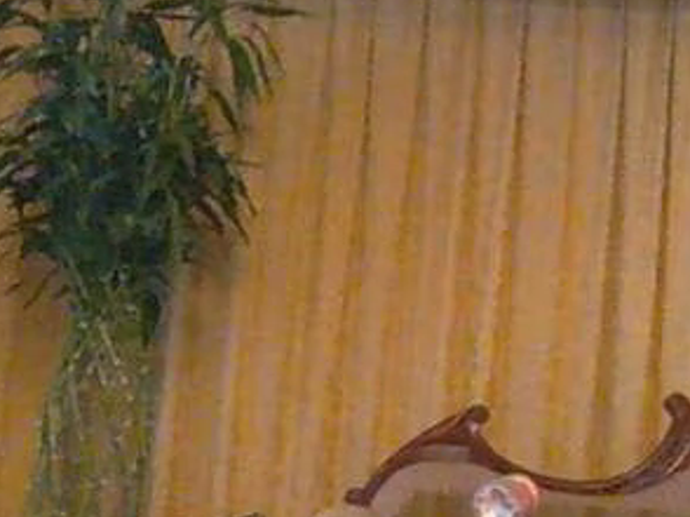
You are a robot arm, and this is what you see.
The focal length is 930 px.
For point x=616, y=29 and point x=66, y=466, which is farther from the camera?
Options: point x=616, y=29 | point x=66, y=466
point x=616, y=29
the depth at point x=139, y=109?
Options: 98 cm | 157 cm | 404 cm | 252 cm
252 cm
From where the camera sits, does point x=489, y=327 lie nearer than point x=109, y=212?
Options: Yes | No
No
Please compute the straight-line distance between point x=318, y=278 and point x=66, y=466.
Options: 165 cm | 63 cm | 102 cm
102 cm
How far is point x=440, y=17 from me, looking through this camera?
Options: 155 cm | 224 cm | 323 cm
323 cm
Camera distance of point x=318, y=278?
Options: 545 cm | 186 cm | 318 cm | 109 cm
318 cm
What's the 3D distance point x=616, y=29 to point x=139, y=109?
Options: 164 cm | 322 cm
164 cm
